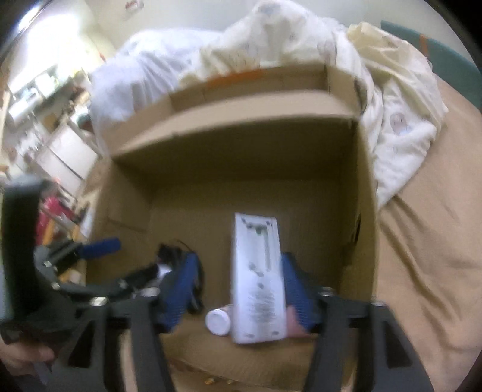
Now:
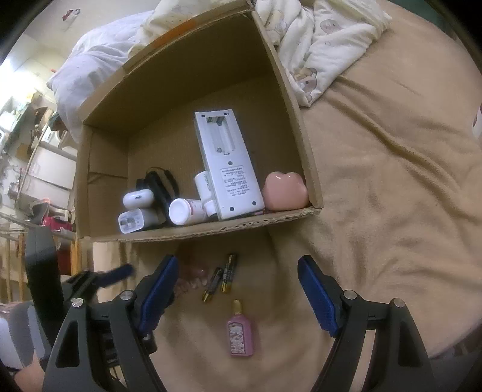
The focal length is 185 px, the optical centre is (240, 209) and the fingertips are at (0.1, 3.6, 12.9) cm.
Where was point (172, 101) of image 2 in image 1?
[217, 173]
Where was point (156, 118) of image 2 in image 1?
[193, 181]
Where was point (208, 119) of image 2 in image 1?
[248, 225]
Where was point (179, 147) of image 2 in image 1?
[212, 231]
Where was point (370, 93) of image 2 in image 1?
[418, 222]
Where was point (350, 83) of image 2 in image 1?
[404, 205]
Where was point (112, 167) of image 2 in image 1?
[132, 218]
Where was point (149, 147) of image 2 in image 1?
[179, 212]
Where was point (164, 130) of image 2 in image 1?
[199, 200]
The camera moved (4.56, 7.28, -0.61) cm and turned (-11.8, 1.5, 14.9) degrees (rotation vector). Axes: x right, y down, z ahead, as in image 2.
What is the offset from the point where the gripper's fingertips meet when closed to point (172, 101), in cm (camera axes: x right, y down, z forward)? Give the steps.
Same point in image 1: (217, 173)
Lens distortion: too large to triangulate
Depth by eye ≈ 21.5 cm
Right of the camera ≈ -9.6 cm
Down from the camera ≈ -15.2 cm
From the fingertips = (right, down, depth) - fingertips = (-9.6, -15.2, 21.5) - (0.1, 3.6, 12.9) = (-9.7, -18.8, 8.6) cm
Between the fingers? no
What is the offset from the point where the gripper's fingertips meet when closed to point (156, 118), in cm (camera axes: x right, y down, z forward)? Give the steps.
Same point in image 1: (193, 181)
Lens distortion: too large to triangulate
Depth by eye ≈ 24.4 cm
Right of the camera ≈ -13.1 cm
Down from the camera ≈ -14.3 cm
From the fingertips = (right, down, depth) - fingertips = (-13.1, -14.3, 24.4) - (0.1, 3.6, 12.9) = (-13.2, -17.9, 11.5) cm
Between the fingers? no
